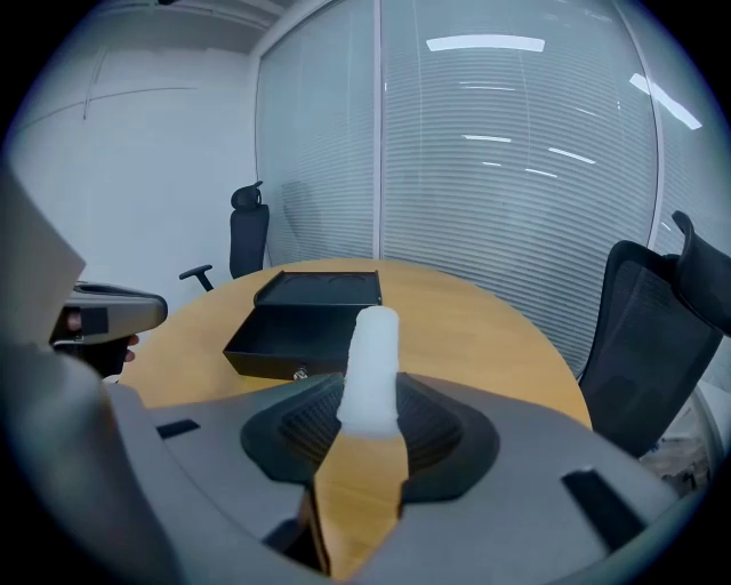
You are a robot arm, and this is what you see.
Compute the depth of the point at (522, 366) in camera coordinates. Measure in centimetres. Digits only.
23.8
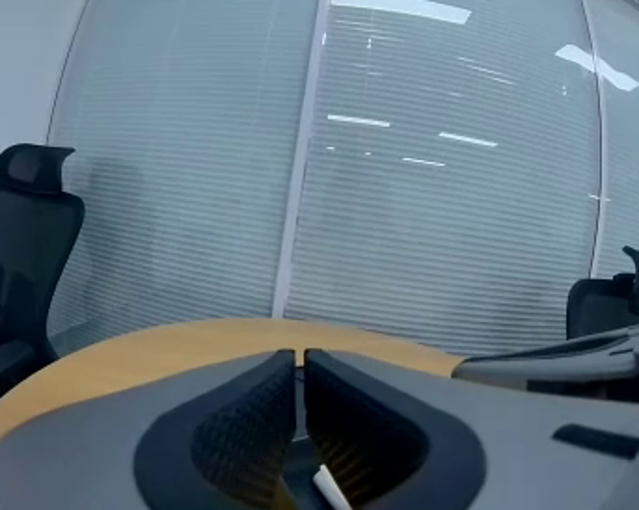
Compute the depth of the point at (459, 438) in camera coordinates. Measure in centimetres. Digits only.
5.6
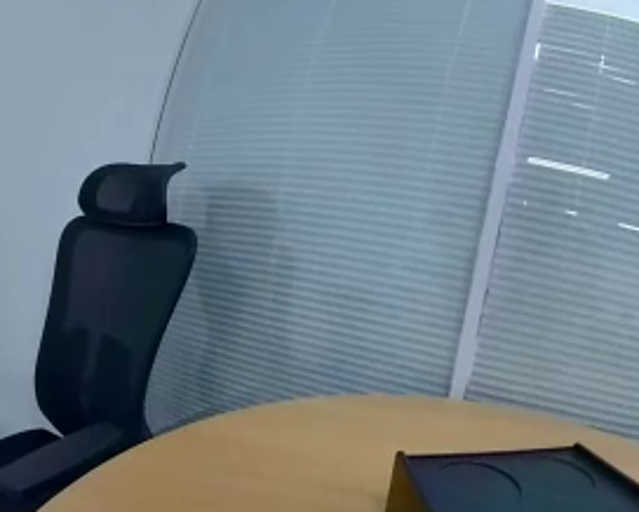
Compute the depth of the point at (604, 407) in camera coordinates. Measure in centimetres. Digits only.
52.3
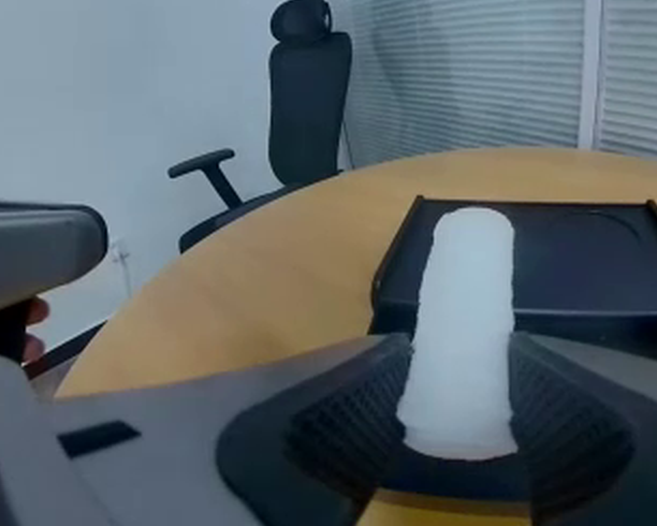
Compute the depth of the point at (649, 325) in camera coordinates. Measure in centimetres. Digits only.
14.0
